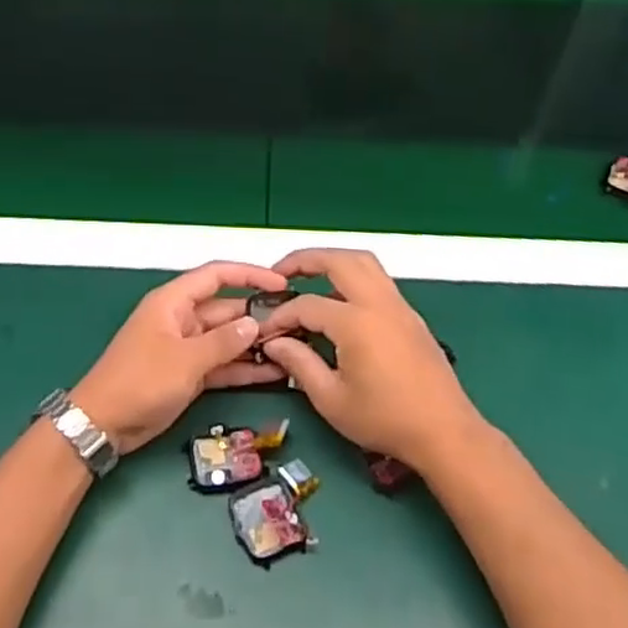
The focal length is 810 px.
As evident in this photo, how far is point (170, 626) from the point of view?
448mm

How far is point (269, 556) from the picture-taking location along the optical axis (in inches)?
18.48

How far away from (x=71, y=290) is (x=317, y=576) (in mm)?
271

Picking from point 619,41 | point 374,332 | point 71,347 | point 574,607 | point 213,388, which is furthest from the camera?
point 619,41

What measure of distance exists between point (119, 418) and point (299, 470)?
0.12 metres

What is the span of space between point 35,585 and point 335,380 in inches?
7.67

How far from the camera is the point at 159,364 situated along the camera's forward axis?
0.46 m

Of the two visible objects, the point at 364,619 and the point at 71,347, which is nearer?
the point at 364,619

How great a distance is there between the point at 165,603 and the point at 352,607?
4.08 inches

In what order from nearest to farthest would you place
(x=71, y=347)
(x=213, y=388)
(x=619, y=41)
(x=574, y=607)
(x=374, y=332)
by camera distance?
(x=574, y=607) < (x=374, y=332) < (x=213, y=388) < (x=71, y=347) < (x=619, y=41)

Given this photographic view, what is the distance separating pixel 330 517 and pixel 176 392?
0.12 metres

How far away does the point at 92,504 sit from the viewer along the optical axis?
1.542 ft

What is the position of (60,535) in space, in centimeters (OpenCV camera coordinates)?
(-13.9, 12.1, 44.3)

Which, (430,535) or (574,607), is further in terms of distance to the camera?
(430,535)

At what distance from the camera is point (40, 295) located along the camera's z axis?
57.7 centimetres

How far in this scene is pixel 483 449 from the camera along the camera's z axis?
43.7cm

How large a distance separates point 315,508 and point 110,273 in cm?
23.6

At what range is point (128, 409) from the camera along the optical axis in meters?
0.45

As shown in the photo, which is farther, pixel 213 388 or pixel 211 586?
pixel 213 388

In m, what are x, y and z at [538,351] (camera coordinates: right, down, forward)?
(0.157, 0.026, 0.581)

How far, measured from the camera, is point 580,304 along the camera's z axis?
1.938 ft

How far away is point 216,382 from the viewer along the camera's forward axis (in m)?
0.51

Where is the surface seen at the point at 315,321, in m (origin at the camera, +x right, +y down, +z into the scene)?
(0.000, 0.004, 0.463)
